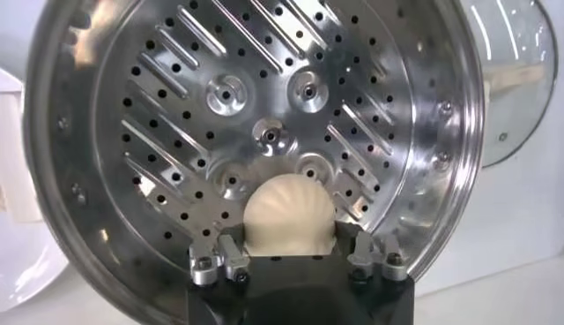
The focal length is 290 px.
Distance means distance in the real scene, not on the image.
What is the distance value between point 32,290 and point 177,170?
0.293 m

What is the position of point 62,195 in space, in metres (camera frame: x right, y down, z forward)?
(-0.132, 0.017, 0.171)

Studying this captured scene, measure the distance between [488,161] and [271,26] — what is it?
1.444ft

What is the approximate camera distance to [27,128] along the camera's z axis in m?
0.153

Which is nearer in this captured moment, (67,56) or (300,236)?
(67,56)

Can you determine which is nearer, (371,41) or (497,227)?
(371,41)

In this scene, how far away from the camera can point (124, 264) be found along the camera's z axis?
20.4cm

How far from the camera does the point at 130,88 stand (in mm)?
227

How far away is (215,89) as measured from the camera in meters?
0.240

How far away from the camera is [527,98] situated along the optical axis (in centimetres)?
47.1

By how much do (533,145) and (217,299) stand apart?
60.1cm

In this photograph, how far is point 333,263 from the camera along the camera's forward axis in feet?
0.551

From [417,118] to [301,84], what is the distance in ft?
0.379

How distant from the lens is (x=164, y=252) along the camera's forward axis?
9.98 inches

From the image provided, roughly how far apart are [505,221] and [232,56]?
559 millimetres

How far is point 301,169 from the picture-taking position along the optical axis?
26.7 centimetres

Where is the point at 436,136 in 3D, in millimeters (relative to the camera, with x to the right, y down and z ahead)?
(135, -27, 255)

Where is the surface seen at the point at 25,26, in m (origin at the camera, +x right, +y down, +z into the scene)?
(-0.290, -0.157, 0.324)

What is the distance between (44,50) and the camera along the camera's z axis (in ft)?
0.498

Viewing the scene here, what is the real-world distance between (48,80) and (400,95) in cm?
26.7

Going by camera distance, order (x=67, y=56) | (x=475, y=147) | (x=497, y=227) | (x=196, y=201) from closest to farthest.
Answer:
(x=67, y=56) < (x=475, y=147) < (x=196, y=201) < (x=497, y=227)

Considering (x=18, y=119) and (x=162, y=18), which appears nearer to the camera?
(x=18, y=119)

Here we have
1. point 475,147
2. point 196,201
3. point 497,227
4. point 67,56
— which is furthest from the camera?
point 497,227
